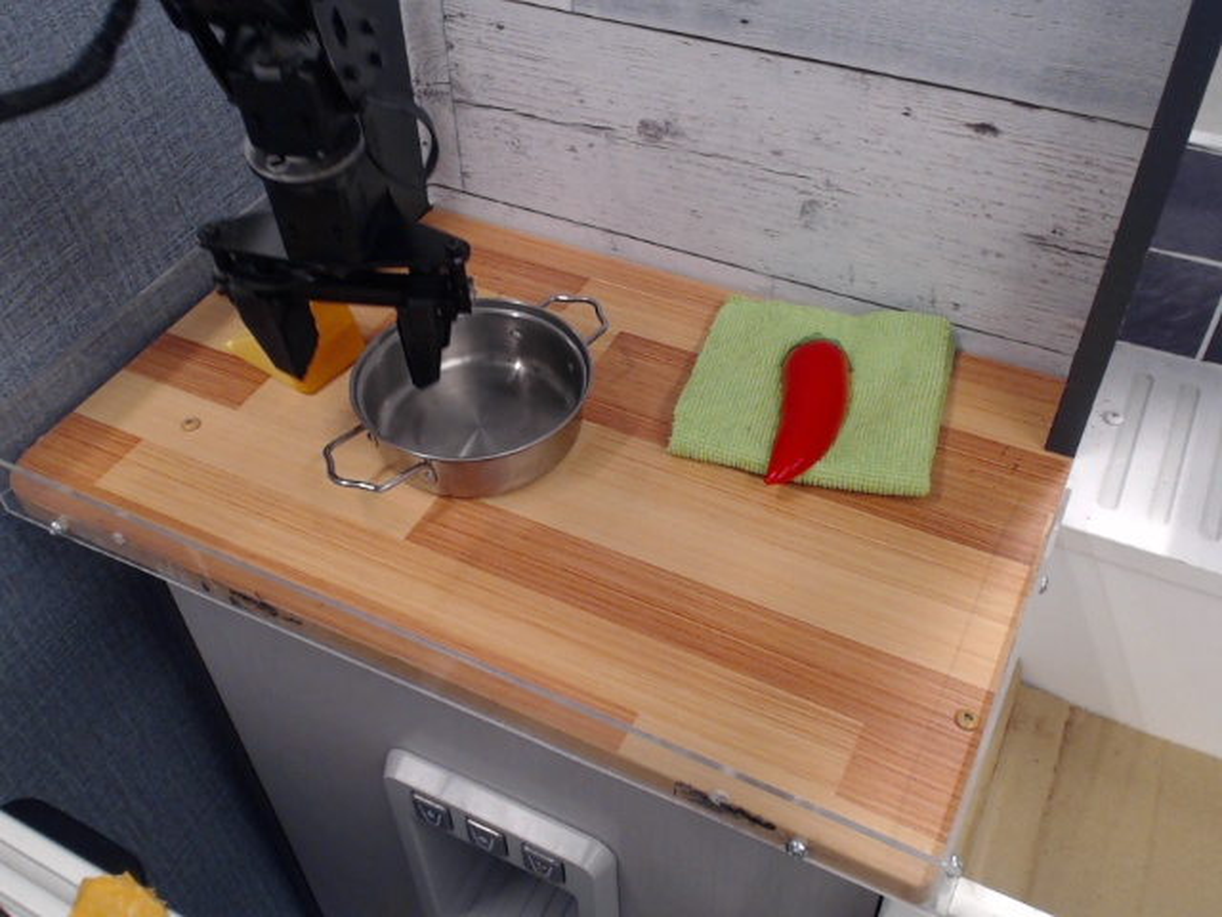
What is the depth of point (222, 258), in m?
0.441
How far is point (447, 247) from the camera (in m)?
0.427
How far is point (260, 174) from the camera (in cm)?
38.6
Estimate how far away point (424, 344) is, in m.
0.448
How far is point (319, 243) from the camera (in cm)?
41.6
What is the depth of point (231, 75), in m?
0.363
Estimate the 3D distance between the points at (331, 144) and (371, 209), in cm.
4.8
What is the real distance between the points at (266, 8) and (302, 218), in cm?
9.7
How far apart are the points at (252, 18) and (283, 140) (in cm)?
5.4
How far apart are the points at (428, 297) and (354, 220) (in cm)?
3.9
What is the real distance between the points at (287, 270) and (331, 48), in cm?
11.5
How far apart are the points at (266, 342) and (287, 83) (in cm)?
12.5
